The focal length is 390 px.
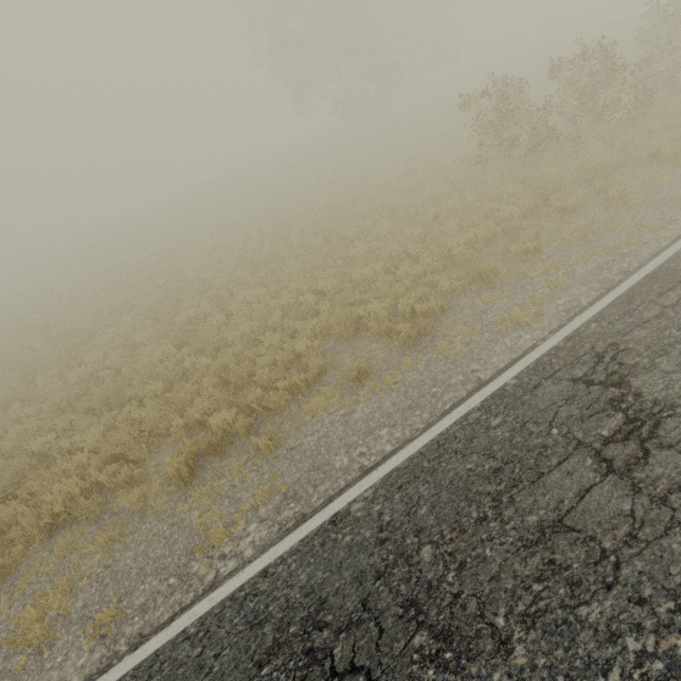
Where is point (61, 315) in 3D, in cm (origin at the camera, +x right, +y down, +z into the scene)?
(-1202, -112, 1714)

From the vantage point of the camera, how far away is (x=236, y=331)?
10077 millimetres

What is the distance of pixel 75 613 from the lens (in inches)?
211

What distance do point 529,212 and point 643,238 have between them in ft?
9.94

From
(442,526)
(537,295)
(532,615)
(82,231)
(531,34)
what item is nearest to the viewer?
(532,615)

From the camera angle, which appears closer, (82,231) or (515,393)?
(515,393)

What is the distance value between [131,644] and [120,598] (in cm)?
76

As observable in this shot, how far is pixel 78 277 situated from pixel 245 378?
67.0 ft

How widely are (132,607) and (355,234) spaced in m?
10.7

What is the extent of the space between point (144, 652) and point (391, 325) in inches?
228

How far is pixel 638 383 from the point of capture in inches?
185

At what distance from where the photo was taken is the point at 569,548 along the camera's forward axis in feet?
11.9

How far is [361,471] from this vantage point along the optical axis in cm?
541

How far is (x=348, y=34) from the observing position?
30514 millimetres

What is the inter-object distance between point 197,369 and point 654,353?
28.5 ft

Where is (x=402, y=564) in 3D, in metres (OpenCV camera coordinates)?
(0.64, 2.30, 4.09)

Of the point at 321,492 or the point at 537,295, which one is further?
the point at 537,295

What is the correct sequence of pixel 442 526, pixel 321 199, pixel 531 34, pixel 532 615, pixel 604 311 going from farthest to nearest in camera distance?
pixel 531 34, pixel 321 199, pixel 604 311, pixel 442 526, pixel 532 615

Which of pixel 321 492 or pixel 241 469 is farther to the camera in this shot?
pixel 241 469

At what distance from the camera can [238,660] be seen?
13.0 ft

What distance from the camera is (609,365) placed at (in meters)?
5.07

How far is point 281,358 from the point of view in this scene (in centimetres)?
826

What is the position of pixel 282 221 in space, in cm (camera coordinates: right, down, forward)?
(-252, -523, 1697)
